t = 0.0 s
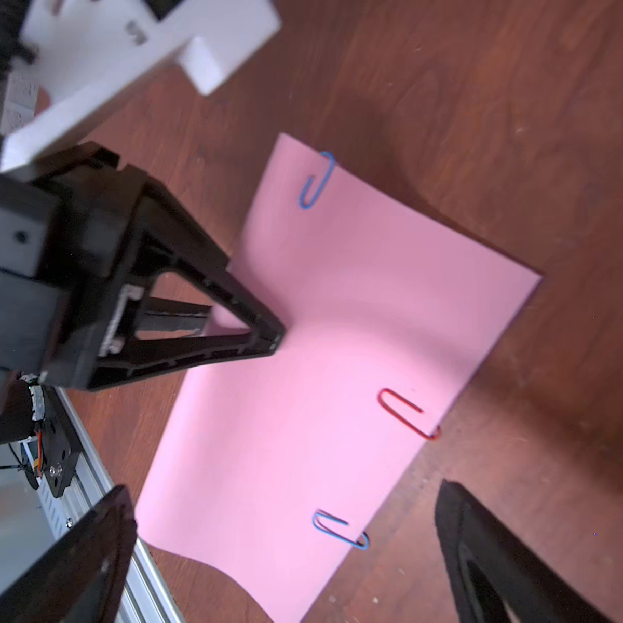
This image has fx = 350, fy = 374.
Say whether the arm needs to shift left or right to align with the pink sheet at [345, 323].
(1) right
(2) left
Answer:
1
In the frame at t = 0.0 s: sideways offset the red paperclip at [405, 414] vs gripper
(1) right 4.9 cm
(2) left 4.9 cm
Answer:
1
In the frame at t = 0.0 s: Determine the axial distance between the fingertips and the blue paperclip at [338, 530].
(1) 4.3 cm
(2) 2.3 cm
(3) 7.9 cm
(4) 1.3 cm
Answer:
1
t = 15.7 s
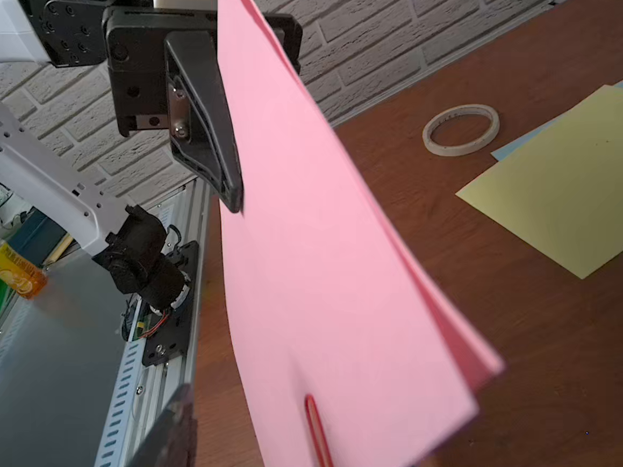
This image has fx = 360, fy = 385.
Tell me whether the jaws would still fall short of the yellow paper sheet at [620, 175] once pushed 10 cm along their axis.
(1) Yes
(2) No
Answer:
1
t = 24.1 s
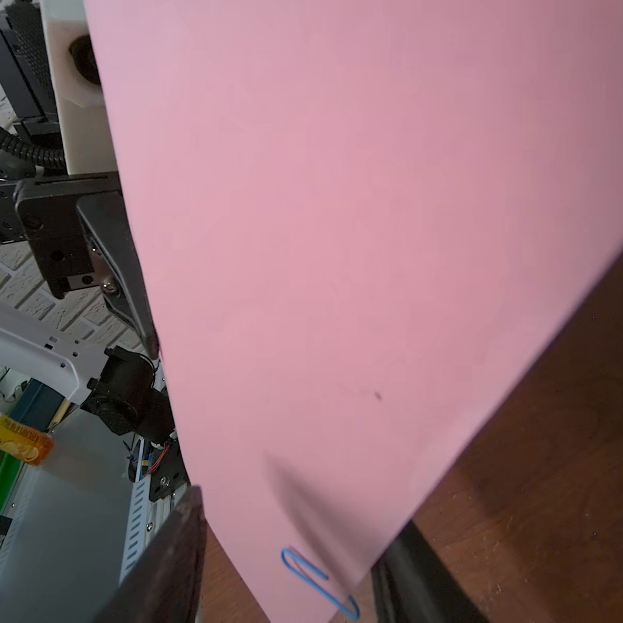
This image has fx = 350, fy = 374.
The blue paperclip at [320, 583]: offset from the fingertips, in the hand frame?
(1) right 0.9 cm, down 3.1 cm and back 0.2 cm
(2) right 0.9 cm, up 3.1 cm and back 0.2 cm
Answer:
1
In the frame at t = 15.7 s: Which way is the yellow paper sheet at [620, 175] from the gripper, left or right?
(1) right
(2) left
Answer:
1
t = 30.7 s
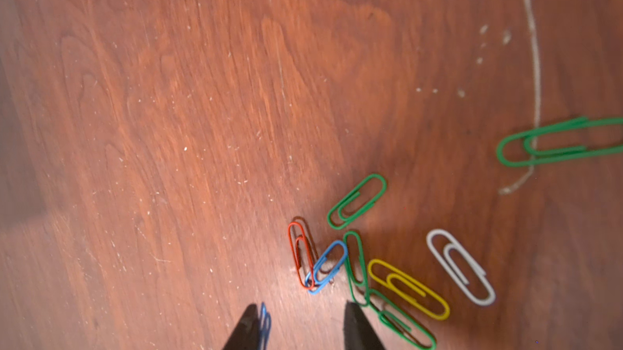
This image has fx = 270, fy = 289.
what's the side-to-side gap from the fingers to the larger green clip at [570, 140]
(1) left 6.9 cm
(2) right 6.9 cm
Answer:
2
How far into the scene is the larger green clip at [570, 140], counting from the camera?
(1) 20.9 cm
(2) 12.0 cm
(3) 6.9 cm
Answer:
3
